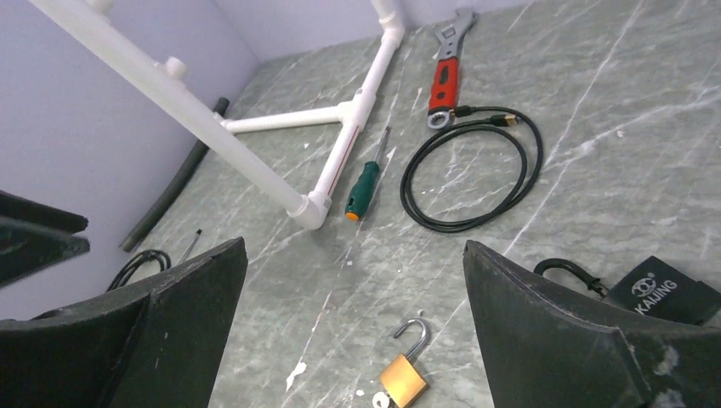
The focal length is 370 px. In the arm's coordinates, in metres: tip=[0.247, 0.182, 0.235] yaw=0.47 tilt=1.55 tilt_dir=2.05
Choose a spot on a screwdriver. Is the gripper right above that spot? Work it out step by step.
Screwdriver: pixel (363, 189)
Spot straight below the gripper: (495, 375)
Offset right in the image: about -0.109 m
Offset up in the image: about 0.225 m
Image right, in the arm's axes = (cos(yaw), sin(yaw)) = (cos(0.47), sin(0.47)) = (0.892, 0.453)
Image up, in the arm's axes = (-sin(yaw), cos(yaw)) = (-0.453, 0.892)
Move = offset right * image right + offset up * image up = -0.109 * (0.892, 0.453) + 0.225 * (-0.453, 0.892) = (-0.199, 0.151) m
Target = tip + move = (0.247, 0.182) + (-0.199, 0.151) = (0.048, 0.333) m
Distance to move = sqrt((-0.199)^2 + 0.151^2) = 0.250 m
Lined up (within 0.02 m)? 0.250 >= 0.02, so no
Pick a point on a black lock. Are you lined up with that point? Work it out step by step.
Black lock: pixel (672, 289)
Spot straight below the gripper: (495, 375)
Offset right in the image: about 0.136 m
Offset up in the image: about 0.033 m
Image right, in the arm's axes = (cos(yaw), sin(yaw)) = (cos(0.47), sin(0.47)) = (0.892, 0.453)
Image up, in the arm's axes = (-sin(yaw), cos(yaw)) = (-0.453, 0.892)
Move = offset right * image right + offset up * image up = 0.136 * (0.892, 0.453) + 0.033 * (-0.453, 0.892) = (0.106, 0.091) m
Target = tip + move = (0.247, 0.182) + (0.106, 0.091) = (0.353, 0.273) m
Distance to move = sqrt(0.106^2 + 0.091^2) = 0.140 m
Lined up (within 0.02 m)? 0.140 >= 0.02, so no
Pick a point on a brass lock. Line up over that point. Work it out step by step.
Brass lock: pixel (403, 380)
Spot straight below the gripper: (495, 375)
Offset right in the image: about -0.076 m
Offset up in the image: about 0.002 m
Image right, in the arm's axes = (cos(yaw), sin(yaw)) = (cos(0.47), sin(0.47)) = (0.892, 0.453)
Image up, in the arm's axes = (-sin(yaw), cos(yaw)) = (-0.453, 0.892)
Move = offset right * image right + offset up * image up = -0.076 * (0.892, 0.453) + 0.002 * (-0.453, 0.892) = (-0.069, -0.033) m
Target = tip + move = (0.247, 0.182) + (-0.069, -0.033) = (0.178, 0.149) m
Distance to move = sqrt((-0.069)^2 + (-0.033)^2) = 0.076 m
Lined up before the move (within 0.02 m)? 0.076 >= 0.02, so no
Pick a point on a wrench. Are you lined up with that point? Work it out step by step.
Wrench: pixel (445, 81)
Spot straight below the gripper: (495, 375)
Offset right in the image: about 0.018 m, ignoring height (the point only appears left of the landing spot because of the viewpoint)
Offset up in the image: about 0.375 m
Image right, in the arm's axes = (cos(yaw), sin(yaw)) = (cos(0.47), sin(0.47)) = (0.892, 0.453)
Image up, in the arm's axes = (-sin(yaw), cos(yaw)) = (-0.453, 0.892)
Move = offset right * image right + offset up * image up = 0.018 * (0.892, 0.453) + 0.375 * (-0.453, 0.892) = (-0.154, 0.343) m
Target = tip + move = (0.247, 0.182) + (-0.154, 0.343) = (0.093, 0.525) m
Distance to move = sqrt((-0.154)^2 + 0.343^2) = 0.376 m
Lined up (within 0.02 m)? 0.376 >= 0.02, so no
